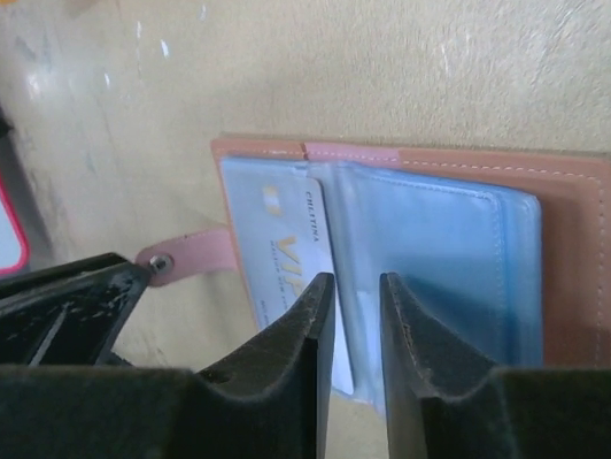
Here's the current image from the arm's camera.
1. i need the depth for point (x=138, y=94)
approximately 257 mm
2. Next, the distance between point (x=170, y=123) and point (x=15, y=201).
approximately 347 mm
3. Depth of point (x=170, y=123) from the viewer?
approximately 243 mm
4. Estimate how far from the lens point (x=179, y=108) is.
approximately 232 mm
